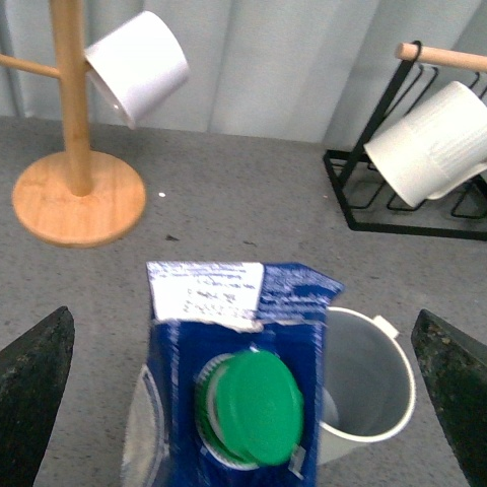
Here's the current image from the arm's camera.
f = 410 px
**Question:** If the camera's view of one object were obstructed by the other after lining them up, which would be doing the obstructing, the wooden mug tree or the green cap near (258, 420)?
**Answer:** The green cap.

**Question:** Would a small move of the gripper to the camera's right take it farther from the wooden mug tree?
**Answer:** Yes.

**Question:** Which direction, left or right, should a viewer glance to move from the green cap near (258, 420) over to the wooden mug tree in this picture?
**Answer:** Left.

